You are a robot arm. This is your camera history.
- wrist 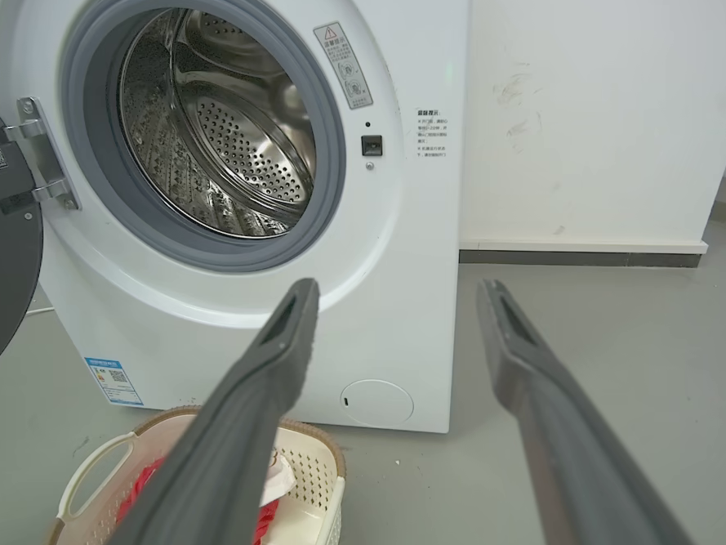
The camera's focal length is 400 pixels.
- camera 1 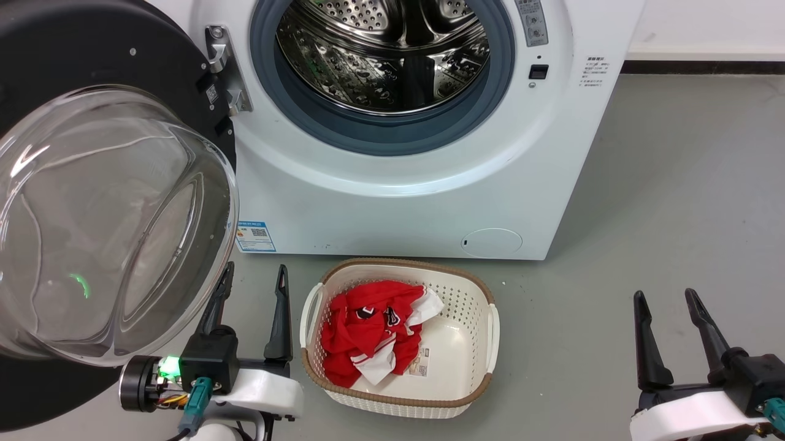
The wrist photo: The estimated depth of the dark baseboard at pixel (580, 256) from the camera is 1048 millimetres.
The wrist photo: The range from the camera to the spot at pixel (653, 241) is 990 millimetres.
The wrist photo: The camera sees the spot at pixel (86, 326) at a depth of 648 millimetres.
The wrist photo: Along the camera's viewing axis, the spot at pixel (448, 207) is 435 millimetres out.
